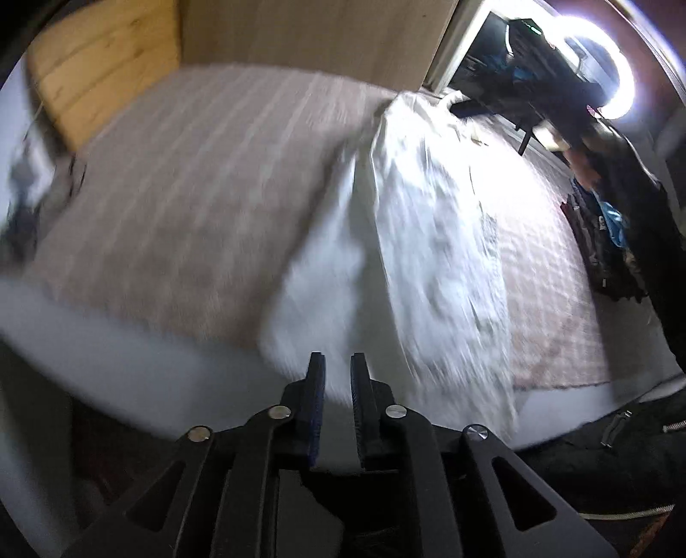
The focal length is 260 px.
Q: Please tell me the depth of the point at (x=218, y=441) as seen from the camera. Report lengths in centimetres. Answer in JSON.
A: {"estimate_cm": 6.4}
Q: Please tell me the depth of the point at (x=263, y=510) as seen from the camera. Report lengths in centimetres. Answer in JSON.
A: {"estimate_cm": 3.9}
Q: I'd like the distance from the camera to the point at (x=465, y=435). Report lengths in centimetres. Answer in JSON.
A: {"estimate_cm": 6.2}
